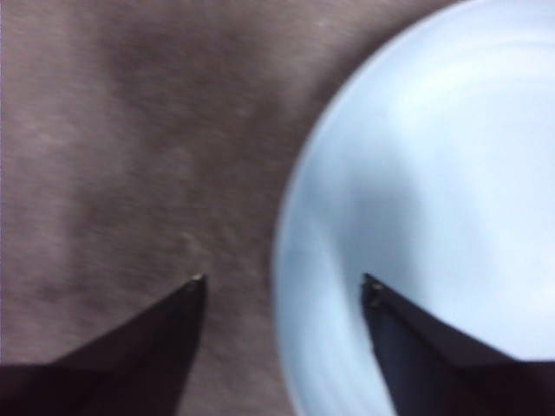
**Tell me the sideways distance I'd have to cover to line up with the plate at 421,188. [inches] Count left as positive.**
-2.1

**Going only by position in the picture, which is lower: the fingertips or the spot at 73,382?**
the spot at 73,382

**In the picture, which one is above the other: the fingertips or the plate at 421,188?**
the plate at 421,188

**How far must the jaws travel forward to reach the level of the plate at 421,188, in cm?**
3.1

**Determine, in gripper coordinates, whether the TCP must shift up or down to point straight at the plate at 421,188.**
up

